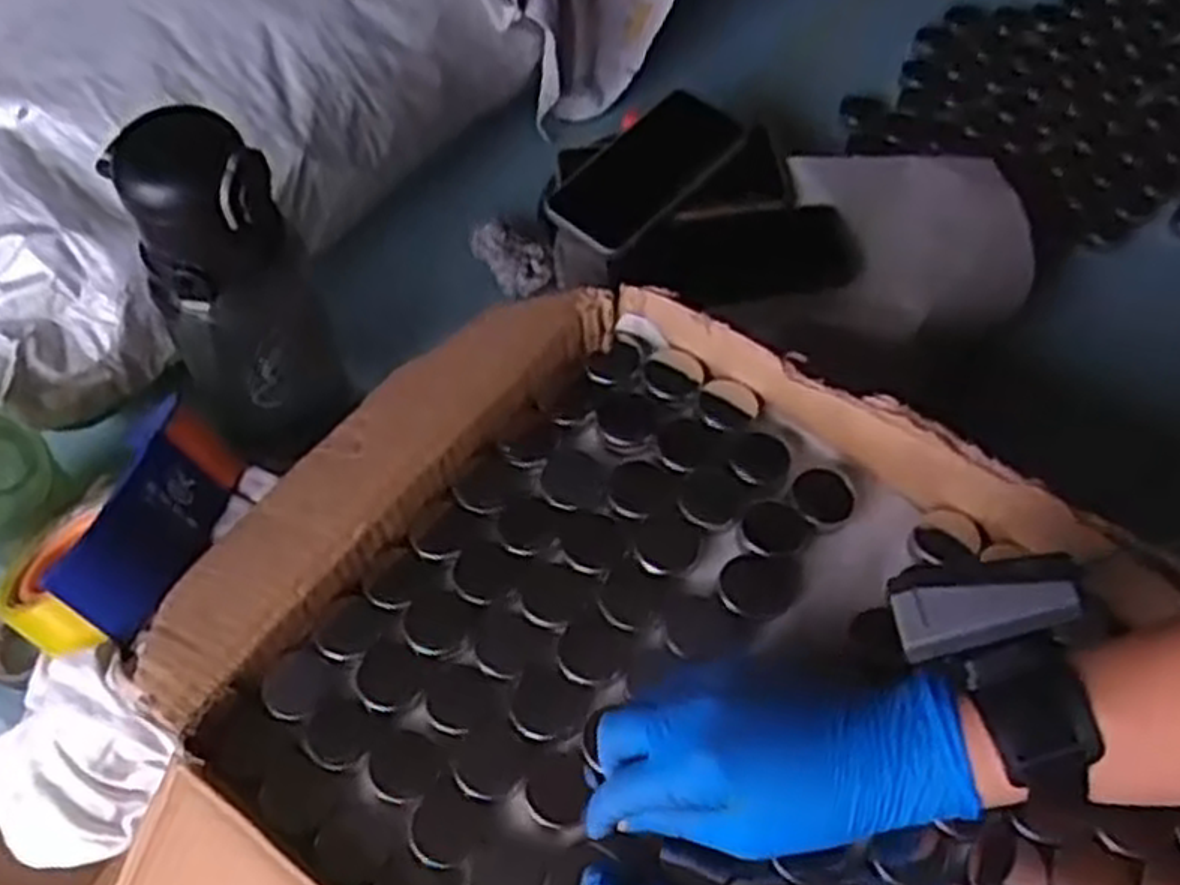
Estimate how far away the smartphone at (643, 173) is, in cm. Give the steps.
Opposite edges: (553, 236), (713, 104)
Physical size parallel to the image plane ≈ 15.1 cm
Size in the image = sqrt((713 - 553)^2 + (236 - 104)^2) = 207 px
Focal length ≈ 1080 px
Depth = focal length * physical size / size in the image = 1080 * 15.1 / 207 = 78.8 cm
